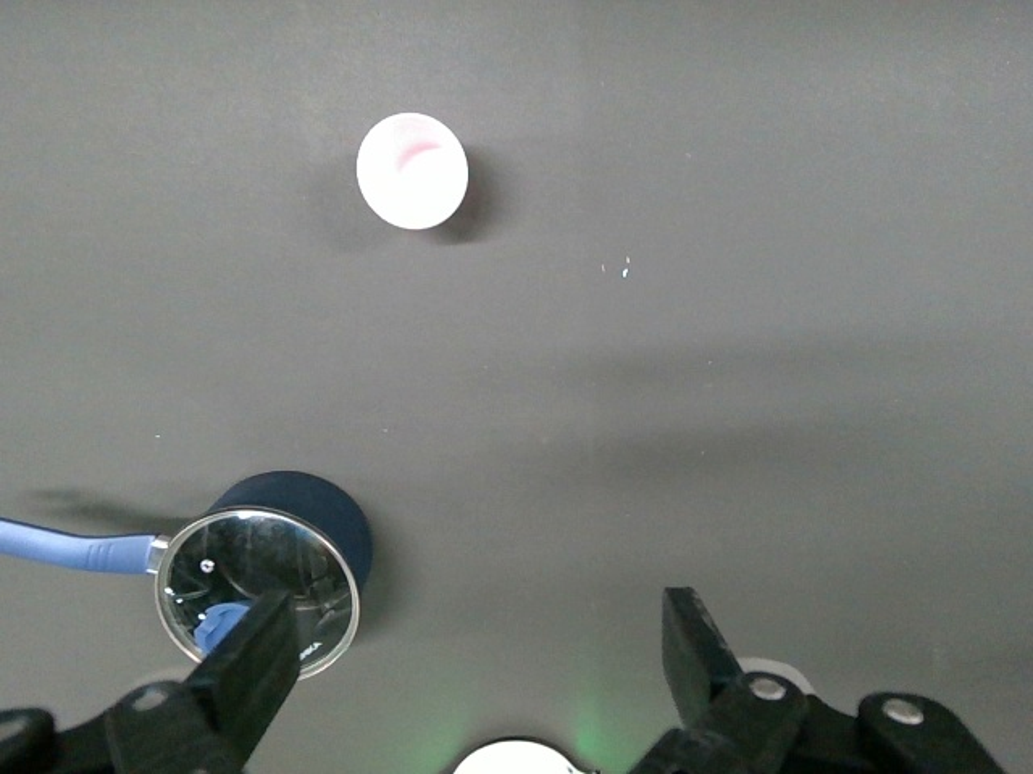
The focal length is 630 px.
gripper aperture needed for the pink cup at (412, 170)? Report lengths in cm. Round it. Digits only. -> 8
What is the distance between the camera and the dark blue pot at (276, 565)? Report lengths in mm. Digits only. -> 533
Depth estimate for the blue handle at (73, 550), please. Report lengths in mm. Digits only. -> 503
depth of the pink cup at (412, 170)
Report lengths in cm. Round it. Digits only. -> 47
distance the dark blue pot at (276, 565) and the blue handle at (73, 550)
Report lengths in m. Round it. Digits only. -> 0.16
